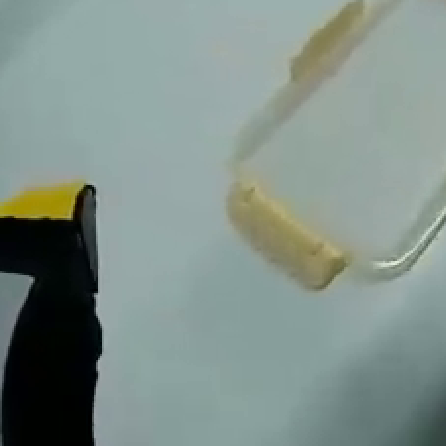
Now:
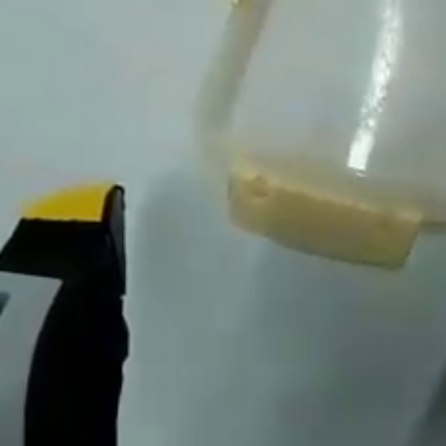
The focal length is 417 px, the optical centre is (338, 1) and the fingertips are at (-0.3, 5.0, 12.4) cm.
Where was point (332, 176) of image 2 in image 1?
[302, 210]
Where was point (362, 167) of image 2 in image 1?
[325, 212]
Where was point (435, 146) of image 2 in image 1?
[382, 218]
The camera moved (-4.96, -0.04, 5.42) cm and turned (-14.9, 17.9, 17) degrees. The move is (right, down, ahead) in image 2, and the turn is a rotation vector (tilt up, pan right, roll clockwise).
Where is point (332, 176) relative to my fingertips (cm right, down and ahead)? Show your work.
In image 1: (302, 210)
Lens distortion: significant, but it mostly cancels in the depth
Corrected for the turn = (302, 210) rotated by (14.9, -17.9, -17) degrees = (221, 116)
Parallax in x = 221 − 332 = -111 px
Pixels from centre = 221 − 338 = -117 px
Depth = (focal length × move right − pixels from centre × move ahead) / parallax = (417 × (-4.96) − (-117) × 5.42) / (-111) = (-2068.32 − (-634.14)) / (-111) = -1434.18 / (-111) = 12.9 cm
Right of the camera ≈ -0.2 cm
Down from the camera ≈ 5.8 cm
From the fingertips = (right, down, depth) − fingertips = (-0.2, 5.8, 12.9) − (-0.3, 5.0, 12.4) = (0.1, 0.8, 0.5) cm
Would closing now pinch that exact spot? maybe
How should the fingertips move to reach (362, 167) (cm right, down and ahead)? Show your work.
In image 1: (325, 212)
Lens distortion: significant, but it mostly cancels in the depth
Corrected for the turn = (325, 212) rotated by (14.9, -17.9, -17) degrees = (243, 109)
Parallax in x = 243 − 362 = -119 px
Pixels from centre = 243 − 338 = -95 px
Depth = (focal length × move right − pixels from centre × move ahead) / parallax = (417 × (-4.96) − (-95) × 5.42) / (-119) = (-2068.32 − (-514.9)) / (-119) = -1553.42 / (-119) = 13.1 cm
Right of the camera ≈ 0.8 cm
Down from the camera ≈ 5.5 cm
From the fingertips = (right, down, depth) − fingertips = (0.8, 5.5, 13.1) − (-0.3, 5.0, 12.4) = (1.1, 0.5, 0.7) cm
Would closing now pinch that exact spot? maybe
